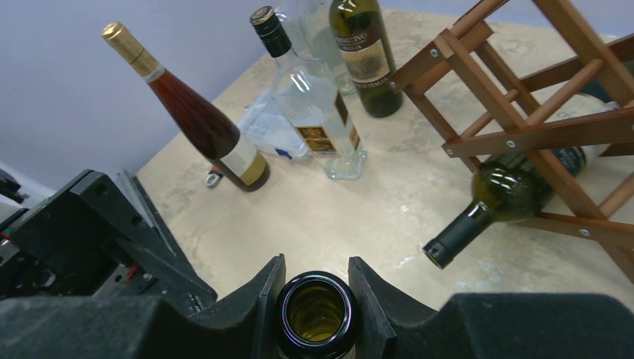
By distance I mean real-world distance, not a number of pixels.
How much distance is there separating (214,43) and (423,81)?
0.650 meters

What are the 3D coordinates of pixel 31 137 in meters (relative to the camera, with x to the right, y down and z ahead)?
(-0.613, -0.096, 0.675)

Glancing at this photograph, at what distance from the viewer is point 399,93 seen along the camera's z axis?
0.556m

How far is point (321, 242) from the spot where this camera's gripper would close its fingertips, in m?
0.346

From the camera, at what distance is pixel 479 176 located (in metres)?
0.342

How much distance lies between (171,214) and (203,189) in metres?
0.084

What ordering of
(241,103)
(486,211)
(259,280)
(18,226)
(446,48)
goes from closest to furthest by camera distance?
(259,280) < (18,226) < (446,48) < (486,211) < (241,103)

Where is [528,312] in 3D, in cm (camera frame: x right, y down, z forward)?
(2.1, 1.3, 3.3)

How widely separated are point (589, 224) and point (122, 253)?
38.6 cm

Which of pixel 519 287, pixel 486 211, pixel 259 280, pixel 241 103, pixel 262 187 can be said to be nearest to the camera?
pixel 259 280

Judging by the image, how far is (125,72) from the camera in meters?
0.730

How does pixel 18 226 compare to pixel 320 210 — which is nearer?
pixel 18 226

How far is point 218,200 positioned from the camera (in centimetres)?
63.3

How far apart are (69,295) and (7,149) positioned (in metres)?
0.657

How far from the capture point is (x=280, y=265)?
0.127 meters

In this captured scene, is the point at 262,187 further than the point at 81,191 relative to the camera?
Yes

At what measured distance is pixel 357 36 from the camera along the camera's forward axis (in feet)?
1.488

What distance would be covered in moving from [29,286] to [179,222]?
445 mm

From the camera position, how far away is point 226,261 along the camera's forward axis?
0.542 m

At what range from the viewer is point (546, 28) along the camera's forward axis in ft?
1.793

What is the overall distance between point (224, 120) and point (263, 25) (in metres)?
0.206

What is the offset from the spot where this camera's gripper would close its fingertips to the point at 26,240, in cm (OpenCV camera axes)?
(-17.9, -0.1, 5.0)

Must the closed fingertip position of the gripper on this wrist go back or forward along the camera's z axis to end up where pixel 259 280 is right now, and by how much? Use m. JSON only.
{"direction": "back", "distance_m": 0.041}

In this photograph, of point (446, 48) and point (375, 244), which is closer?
point (446, 48)

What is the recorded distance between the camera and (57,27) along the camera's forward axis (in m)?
0.625

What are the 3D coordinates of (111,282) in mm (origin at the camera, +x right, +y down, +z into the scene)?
(-164, 77, 249)

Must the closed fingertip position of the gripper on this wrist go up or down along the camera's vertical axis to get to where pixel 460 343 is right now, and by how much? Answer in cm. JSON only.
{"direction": "up", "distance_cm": 1.8}
